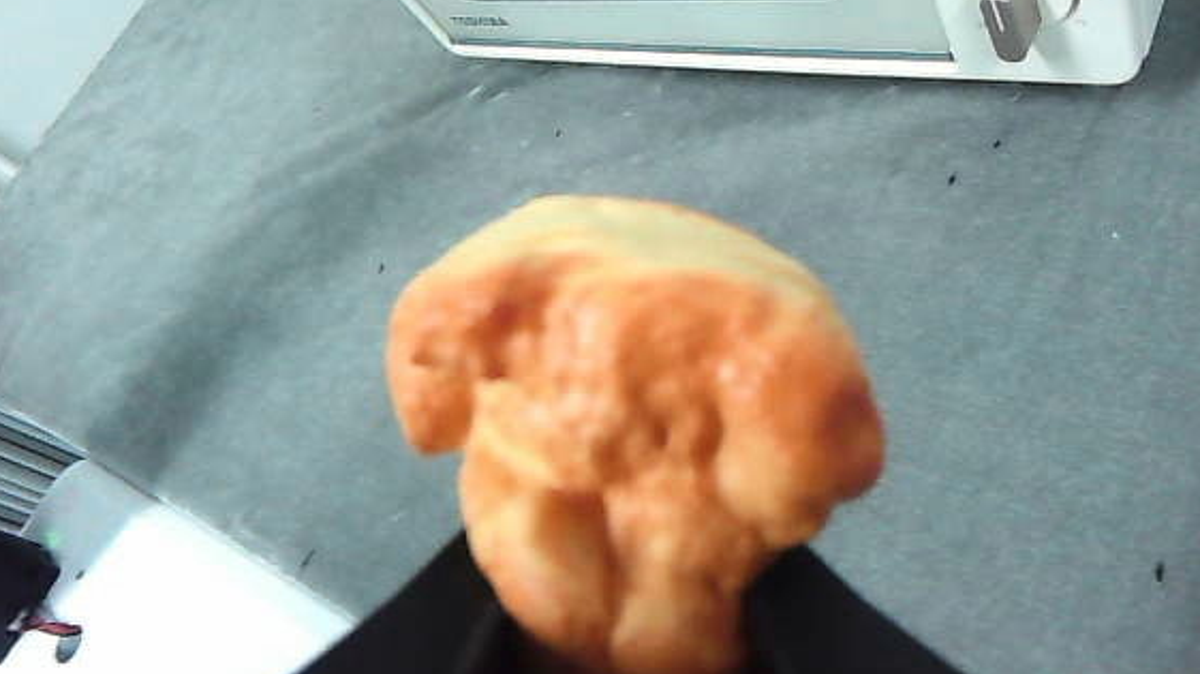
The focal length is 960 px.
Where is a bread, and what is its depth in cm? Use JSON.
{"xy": [636, 429], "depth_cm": 8.1}
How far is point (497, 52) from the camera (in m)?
0.547
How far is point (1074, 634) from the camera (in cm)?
28.8
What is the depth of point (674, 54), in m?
0.465
